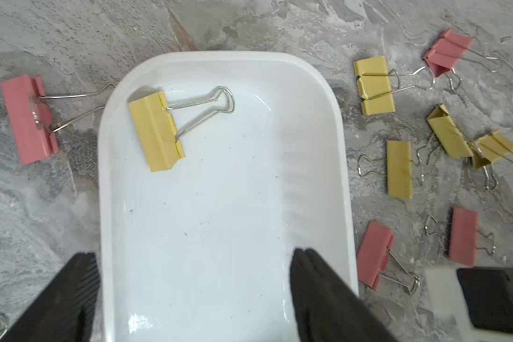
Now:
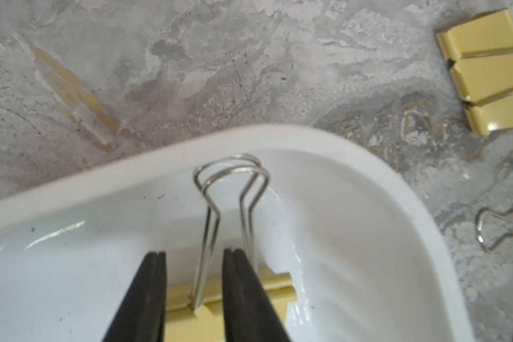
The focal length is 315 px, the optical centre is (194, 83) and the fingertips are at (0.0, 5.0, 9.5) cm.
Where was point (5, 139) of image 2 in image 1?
[148, 51]
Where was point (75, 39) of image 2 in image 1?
[189, 13]
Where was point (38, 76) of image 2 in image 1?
[169, 25]
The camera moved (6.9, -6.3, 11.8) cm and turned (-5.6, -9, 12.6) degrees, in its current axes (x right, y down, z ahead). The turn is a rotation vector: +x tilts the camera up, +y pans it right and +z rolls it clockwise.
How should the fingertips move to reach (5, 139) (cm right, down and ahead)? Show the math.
Match in image 1: (148, 51)
Lens distortion: small
Corrected for the turn = (148, 51) rotated by (5.6, 9, -12.6) degrees = (188, 26)
Shift in x = 188 - 5 = 183 px
Pixels from centre = 188 - 194 = -6 px
Depth = (focal length * move right - pixels from centre * move ahead) / shift = (315 * 6.9 - (-6) * 11.8) / 183 = (2173.5 - (-70.8)) / 183 = 2244.3 / 183 = 12.3 cm
Right of the camera ≈ -7.4 cm
Down from the camera ≈ 2.0 cm
Offset = (right, down, depth) - fingertips = (-7.4, 2.0, 12.3) - (0.0, 5.0, 9.5) = (-7.4, -3.0, 2.8) cm
Between the fingers? no
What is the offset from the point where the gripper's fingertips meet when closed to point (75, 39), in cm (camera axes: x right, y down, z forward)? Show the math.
Match in image 1: (189, 13)
Lens distortion: small
Corrected for the turn = (189, 13) rotated by (5.6, 9, -12.6) degrees = (220, -23)
Shift in x = 220 - 75 = 145 px
Pixels from centre = 220 - 194 = 26 px
Depth = (focal length * move right - pixels from centre * move ahead) / shift = (315 * 6.9 - 26 * 11.8) / 145 = (2173.5 - 306.8) / 145 = 1866.7 / 145 = 12.9 cm
Right of the camera = (x - centre x) * depth / focal length = (75 - 194) * 12.9 / 315 = -4.9 cm
Down from the camera = (y - centre y) * depth / focal length = (39 - 83) * 12.9 / 315 = -1.8 cm
Offset = (right, down, depth) - fingertips = (-4.9, -1.8, 12.9) - (0.0, 5.0, 9.5) = (-4.9, -6.8, 3.4) cm
Between the fingers? no
